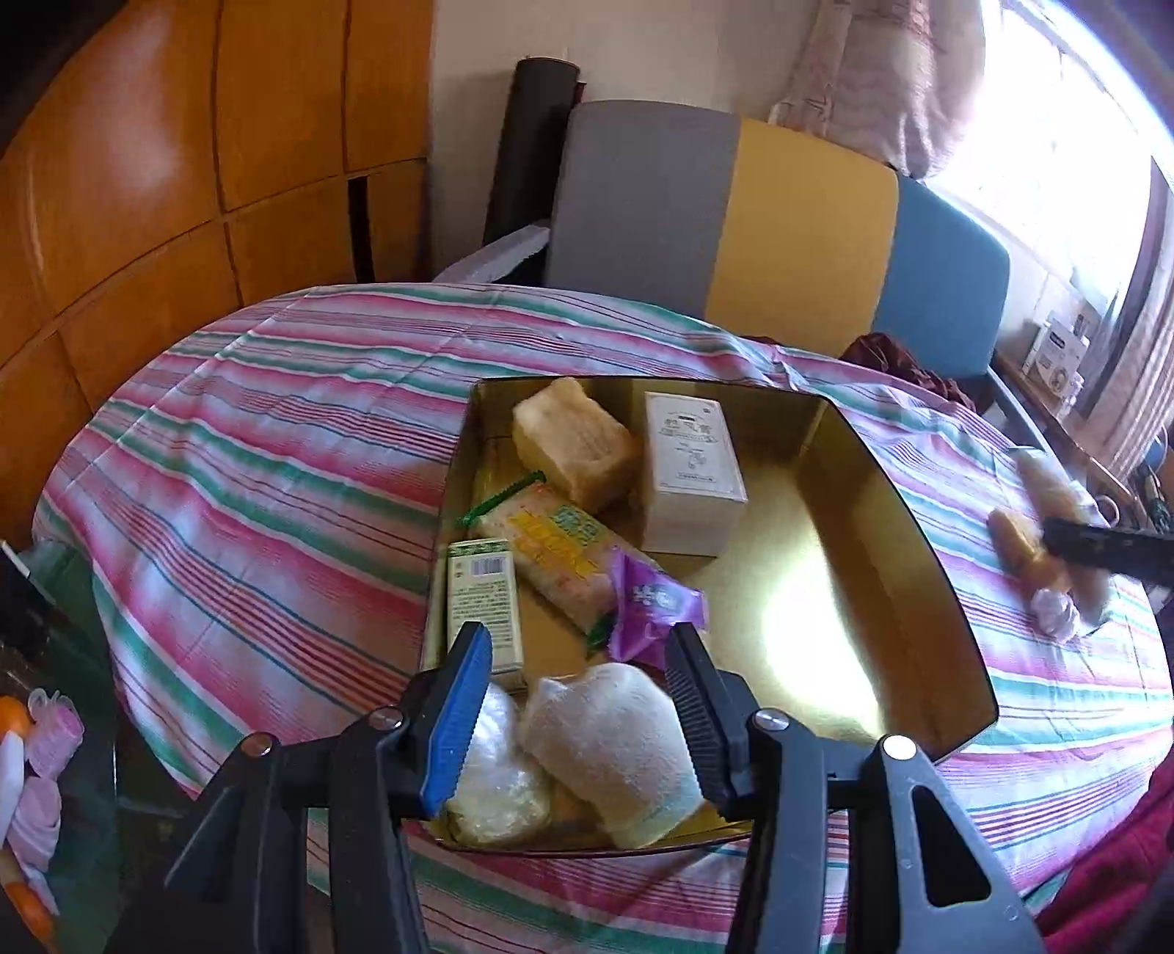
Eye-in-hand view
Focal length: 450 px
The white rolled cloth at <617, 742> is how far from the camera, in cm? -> 14.3 cm
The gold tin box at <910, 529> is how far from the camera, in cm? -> 22.5 cm
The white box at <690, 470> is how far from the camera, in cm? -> 23.9 cm
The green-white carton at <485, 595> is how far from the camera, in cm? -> 19.8 cm
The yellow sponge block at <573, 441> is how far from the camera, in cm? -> 26.5 cm
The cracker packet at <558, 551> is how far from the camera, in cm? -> 23.2 cm
